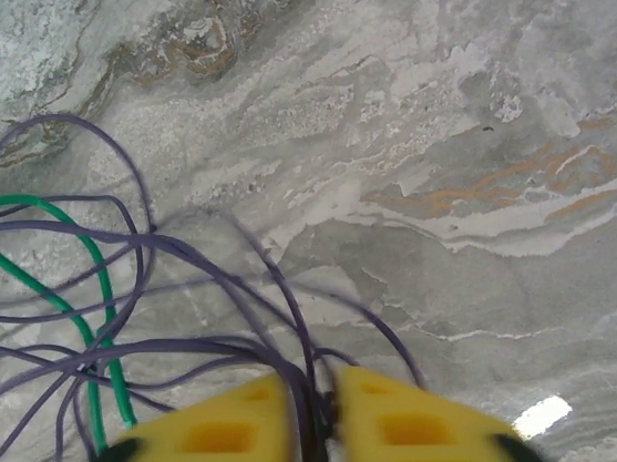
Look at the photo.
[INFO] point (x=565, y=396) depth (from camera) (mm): 130
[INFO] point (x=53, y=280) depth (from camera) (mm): 160
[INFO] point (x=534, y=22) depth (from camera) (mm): 139
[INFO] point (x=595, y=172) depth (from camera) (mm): 133
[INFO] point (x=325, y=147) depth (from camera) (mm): 147
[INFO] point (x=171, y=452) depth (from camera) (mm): 62
